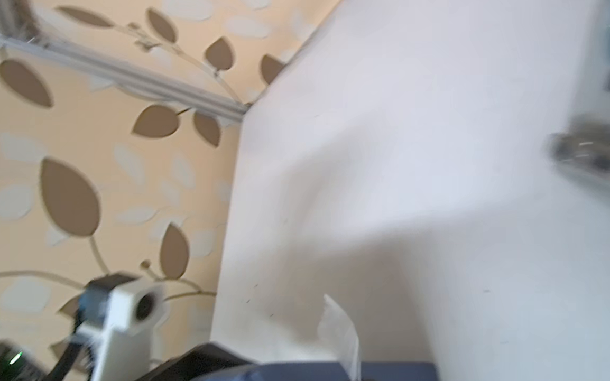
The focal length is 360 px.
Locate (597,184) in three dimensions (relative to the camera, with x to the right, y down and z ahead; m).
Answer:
(0.122, -0.003, 0.131)

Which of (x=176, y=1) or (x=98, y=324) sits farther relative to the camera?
(x=176, y=1)

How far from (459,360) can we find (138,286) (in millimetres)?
241

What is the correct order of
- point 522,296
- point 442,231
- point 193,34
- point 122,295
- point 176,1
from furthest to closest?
point 193,34
point 176,1
point 122,295
point 442,231
point 522,296

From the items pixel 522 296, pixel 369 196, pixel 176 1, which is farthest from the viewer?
pixel 176 1

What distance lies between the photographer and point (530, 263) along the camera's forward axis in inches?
7.16

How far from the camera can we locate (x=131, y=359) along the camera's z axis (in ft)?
1.000

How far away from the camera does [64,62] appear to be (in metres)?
0.786

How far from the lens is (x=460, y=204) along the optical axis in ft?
0.773

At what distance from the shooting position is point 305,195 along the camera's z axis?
47.0 cm

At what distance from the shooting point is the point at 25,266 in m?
0.710

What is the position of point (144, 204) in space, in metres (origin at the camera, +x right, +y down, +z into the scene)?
(-0.327, 0.029, 0.808)

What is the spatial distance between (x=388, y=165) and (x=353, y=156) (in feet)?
0.215

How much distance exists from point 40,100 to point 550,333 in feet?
2.928

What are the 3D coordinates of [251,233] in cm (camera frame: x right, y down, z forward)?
(-8.4, 7.0, 63.0)

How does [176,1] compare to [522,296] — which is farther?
[176,1]

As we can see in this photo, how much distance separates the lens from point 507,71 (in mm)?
220

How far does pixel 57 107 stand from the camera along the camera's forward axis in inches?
30.50

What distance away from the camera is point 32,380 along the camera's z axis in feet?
1.005

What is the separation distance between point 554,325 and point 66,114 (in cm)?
87.1

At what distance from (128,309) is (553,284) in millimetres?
283

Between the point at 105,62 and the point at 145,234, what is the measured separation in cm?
33.8

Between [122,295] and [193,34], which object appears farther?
[193,34]
